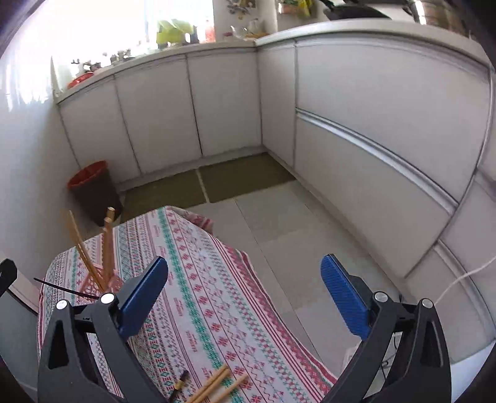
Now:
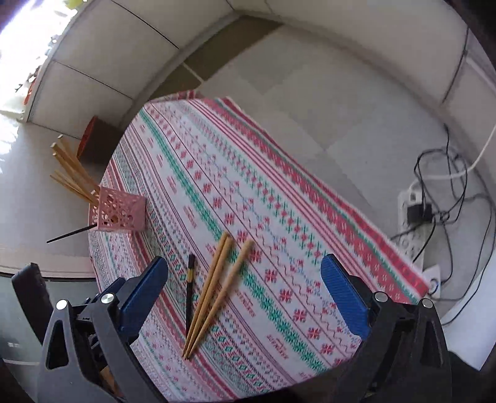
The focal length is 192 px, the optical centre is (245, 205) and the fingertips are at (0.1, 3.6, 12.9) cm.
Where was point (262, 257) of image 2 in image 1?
[252, 386]
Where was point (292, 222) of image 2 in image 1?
[281, 368]
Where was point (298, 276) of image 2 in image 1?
[277, 400]
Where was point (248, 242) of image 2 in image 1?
[244, 376]
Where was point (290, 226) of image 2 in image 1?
[279, 370]
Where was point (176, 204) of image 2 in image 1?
[179, 326]
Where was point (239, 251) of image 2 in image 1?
[233, 380]
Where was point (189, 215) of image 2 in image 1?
[192, 340]
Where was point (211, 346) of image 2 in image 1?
out of view
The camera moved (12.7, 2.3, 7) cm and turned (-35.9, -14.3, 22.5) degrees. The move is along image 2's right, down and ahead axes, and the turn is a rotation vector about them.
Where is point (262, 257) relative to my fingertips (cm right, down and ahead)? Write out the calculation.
Same point in image 1: (252, 386)
Lens distortion: too large to triangulate
Depth by eye ≈ 21.2 cm
Right of the camera ≈ 2.0 cm
Down from the camera ≈ 5.9 cm
Offset = (right, down, depth) − fingertips = (2.0, 5.9, 21.2) − (0.1, 3.6, 12.9) = (1.9, 2.3, 8.3) cm
Between the fingers? no
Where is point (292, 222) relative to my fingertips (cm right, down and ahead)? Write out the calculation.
Same point in image 1: (281, 368)
Lens distortion: too large to triangulate
Depth by eye ≈ 20.1 cm
Right of the camera ≈ 5.1 cm
Down from the camera ≈ 1.8 cm
Offset = (right, down, depth) − fingertips = (5.1, 1.8, 20.1) − (0.1, 3.6, 12.9) = (5.0, -1.8, 7.2) cm
Between the fingers? no
